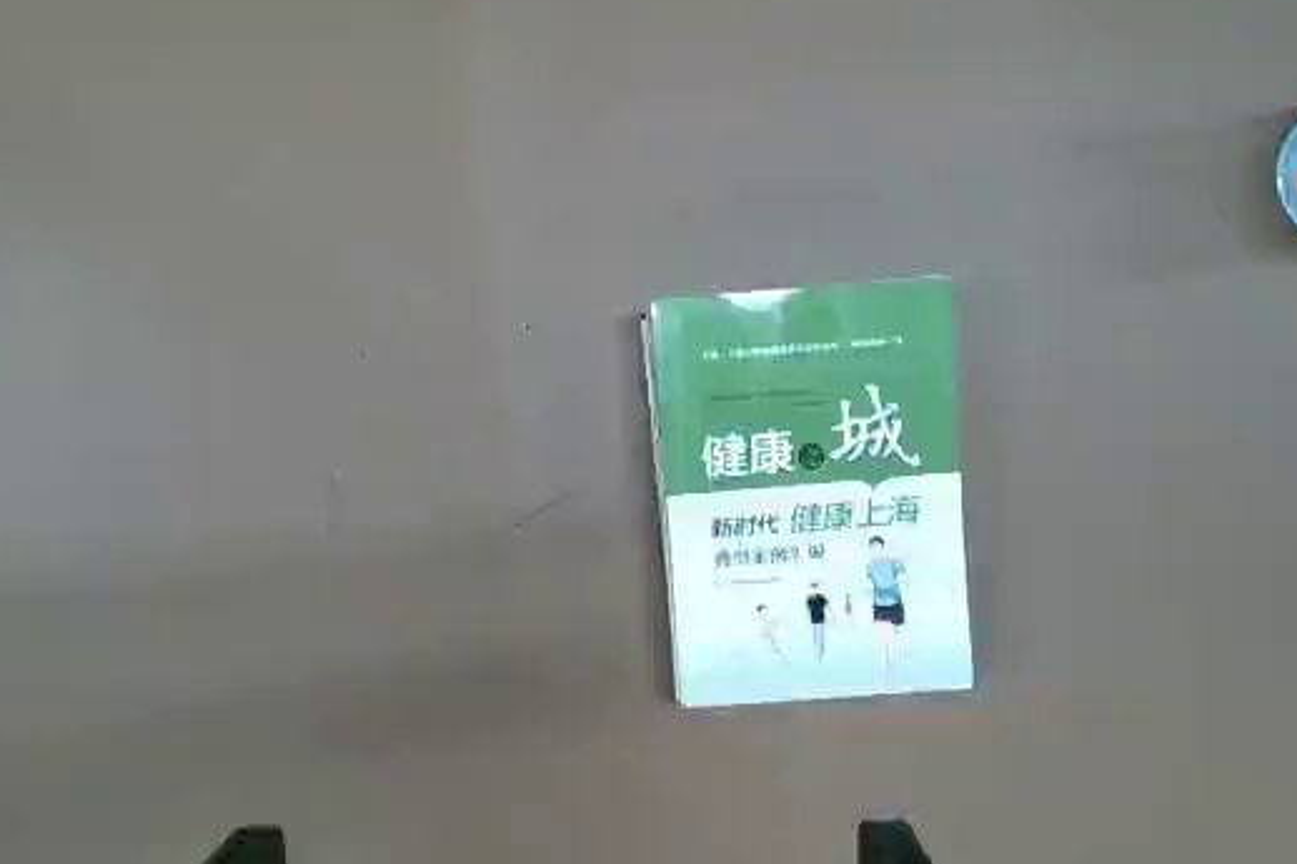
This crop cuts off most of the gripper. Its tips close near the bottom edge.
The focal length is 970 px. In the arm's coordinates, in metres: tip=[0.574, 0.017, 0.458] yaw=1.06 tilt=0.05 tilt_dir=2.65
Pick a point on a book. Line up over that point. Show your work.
Book: pixel (807, 401)
Going straight down, the gripper lands at: (624, 528)
Error right in the image ≈ 0.107 m
Error up in the image ≈ 0.076 m
Image right, in the arm's axes = (cos(yaw), sin(yaw)) = (cos(1.06), sin(1.06)) = (0.489, 0.872)
Image up, in the arm's axes = (-sin(yaw), cos(yaw)) = (-0.872, 0.489)
Move = error right · image right + error up · image up = 0.107 · (0.489, 0.872) + 0.076 · (-0.872, 0.489) = (-0.014, 0.130) m
Goal = tip + move = (0.574, 0.017) + (-0.014, 0.130) = (0.560, 0.147) m
Distance to move = √((-0.014)² + 0.130²) = 0.131 m
Lined up to begin with (within 0.02 m)? 0.131 ≥ 0.02, so no
